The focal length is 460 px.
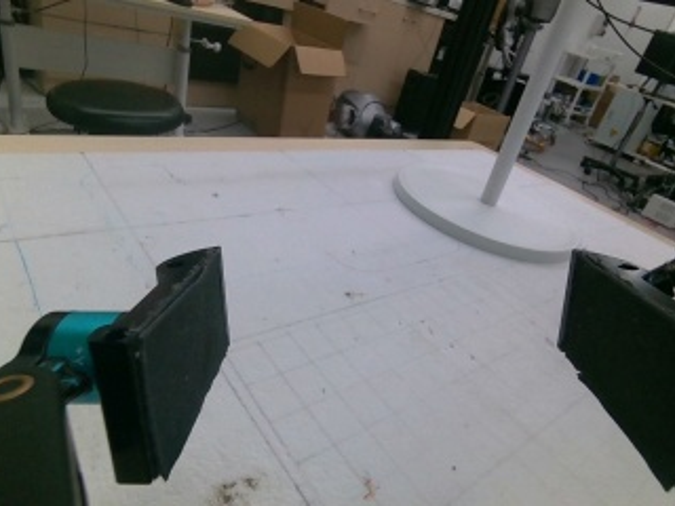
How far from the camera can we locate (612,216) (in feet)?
2.054

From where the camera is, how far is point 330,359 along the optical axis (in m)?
0.254

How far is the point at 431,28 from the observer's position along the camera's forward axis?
3.274 meters

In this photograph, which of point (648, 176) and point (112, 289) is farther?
point (648, 176)

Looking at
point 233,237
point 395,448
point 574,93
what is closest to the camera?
point 395,448

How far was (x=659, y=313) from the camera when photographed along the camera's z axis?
7.3 centimetres

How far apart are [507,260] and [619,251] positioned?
0.190m

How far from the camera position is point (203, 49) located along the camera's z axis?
2.444 metres

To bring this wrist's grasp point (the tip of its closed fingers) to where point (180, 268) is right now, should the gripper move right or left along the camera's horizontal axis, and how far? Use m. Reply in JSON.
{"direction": "left", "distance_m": 0.043}

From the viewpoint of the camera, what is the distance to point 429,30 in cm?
327.1

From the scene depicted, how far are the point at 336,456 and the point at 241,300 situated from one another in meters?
0.115

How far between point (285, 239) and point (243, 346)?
0.123 m

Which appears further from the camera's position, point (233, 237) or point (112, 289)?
point (233, 237)

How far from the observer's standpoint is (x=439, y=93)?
1.549 metres

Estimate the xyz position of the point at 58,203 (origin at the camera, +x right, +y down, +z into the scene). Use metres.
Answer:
(-0.196, -0.035, 0.325)

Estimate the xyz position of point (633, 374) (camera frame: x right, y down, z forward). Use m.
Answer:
(0.052, 0.021, 0.078)

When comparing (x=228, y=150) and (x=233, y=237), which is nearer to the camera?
(x=233, y=237)

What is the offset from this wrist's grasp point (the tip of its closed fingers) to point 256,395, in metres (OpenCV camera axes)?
(-0.052, 0.061, 0.109)

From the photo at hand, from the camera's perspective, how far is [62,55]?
1.692m

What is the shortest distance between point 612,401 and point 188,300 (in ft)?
0.263

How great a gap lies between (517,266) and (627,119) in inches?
157.75

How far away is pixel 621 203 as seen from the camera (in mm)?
3022

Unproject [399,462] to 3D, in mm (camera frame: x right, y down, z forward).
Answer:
(28, 95, 207)

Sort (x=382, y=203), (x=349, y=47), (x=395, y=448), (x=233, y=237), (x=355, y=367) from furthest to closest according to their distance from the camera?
1. (x=349, y=47)
2. (x=382, y=203)
3. (x=233, y=237)
4. (x=355, y=367)
5. (x=395, y=448)

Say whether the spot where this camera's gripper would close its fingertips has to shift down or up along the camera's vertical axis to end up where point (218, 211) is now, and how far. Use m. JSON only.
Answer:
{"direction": "up", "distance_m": 0.040}

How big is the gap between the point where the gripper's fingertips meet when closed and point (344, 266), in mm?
227

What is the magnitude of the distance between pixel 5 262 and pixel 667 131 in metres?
4.236
